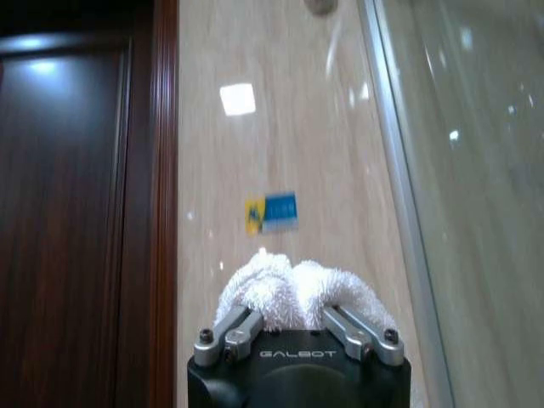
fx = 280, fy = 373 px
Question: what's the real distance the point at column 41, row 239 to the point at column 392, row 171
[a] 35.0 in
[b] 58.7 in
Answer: a

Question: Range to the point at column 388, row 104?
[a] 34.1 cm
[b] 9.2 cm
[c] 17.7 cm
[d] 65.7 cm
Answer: d

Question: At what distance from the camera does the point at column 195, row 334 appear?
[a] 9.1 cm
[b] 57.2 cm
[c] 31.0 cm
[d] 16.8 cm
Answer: b

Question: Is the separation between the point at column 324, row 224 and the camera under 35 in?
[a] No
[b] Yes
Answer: b

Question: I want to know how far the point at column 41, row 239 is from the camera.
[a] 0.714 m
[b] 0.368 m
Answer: a

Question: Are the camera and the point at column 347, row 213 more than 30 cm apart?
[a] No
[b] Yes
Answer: b

